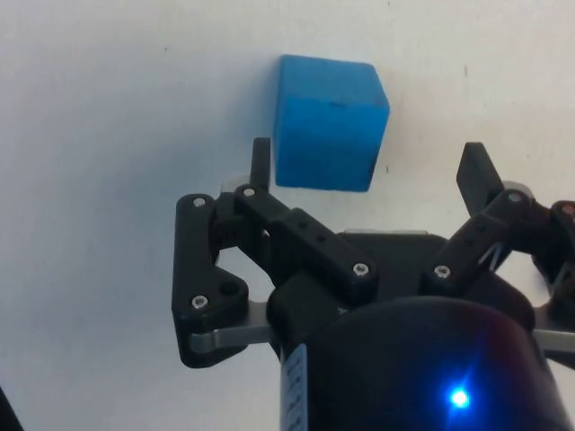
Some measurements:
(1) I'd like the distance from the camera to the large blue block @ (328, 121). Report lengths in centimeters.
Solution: 25.0 centimeters.
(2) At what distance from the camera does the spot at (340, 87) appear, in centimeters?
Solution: 25.8 centimeters.
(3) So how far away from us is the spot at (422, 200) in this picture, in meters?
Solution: 0.351 meters.
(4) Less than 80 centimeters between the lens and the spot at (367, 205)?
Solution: Yes.
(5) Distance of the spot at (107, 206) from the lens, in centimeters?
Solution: 34.3 centimeters.
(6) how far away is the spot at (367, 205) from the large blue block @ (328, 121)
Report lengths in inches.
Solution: 4.4 inches.
